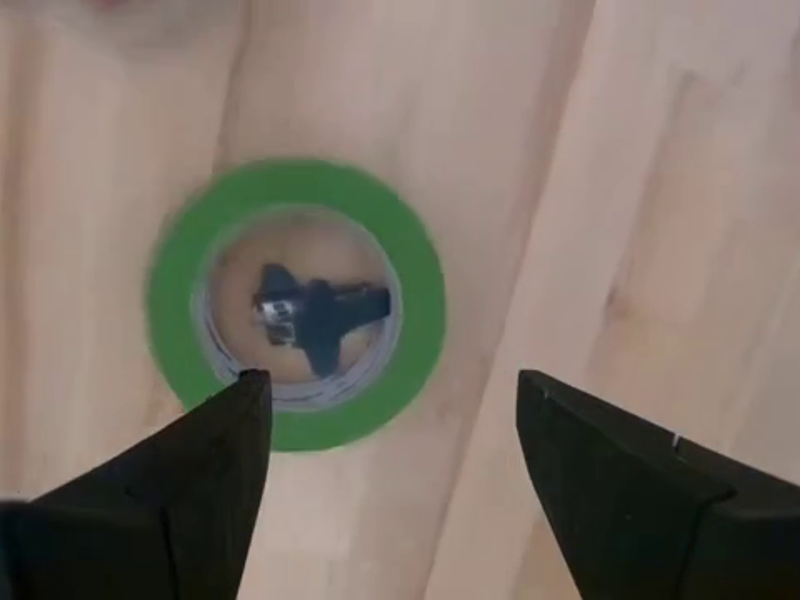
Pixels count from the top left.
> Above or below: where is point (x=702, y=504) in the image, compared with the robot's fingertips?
below
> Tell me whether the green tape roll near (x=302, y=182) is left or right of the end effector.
left
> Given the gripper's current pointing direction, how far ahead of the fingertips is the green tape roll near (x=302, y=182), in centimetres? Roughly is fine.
11
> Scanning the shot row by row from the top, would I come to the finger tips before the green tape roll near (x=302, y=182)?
no
